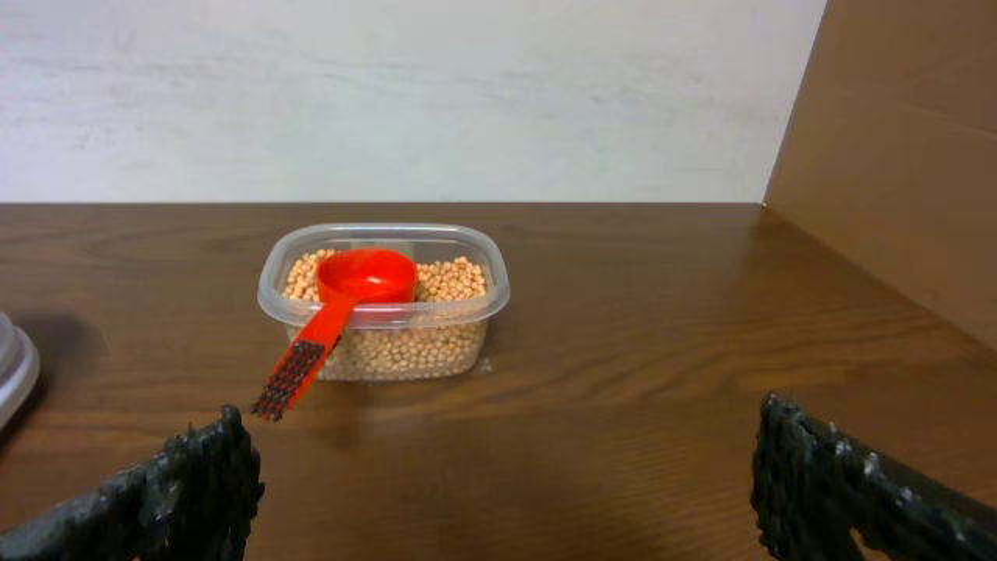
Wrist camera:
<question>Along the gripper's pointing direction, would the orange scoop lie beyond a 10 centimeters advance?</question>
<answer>Yes</answer>
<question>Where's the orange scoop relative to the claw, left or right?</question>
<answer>With the gripper as reference, the orange scoop sits to the left.</answer>
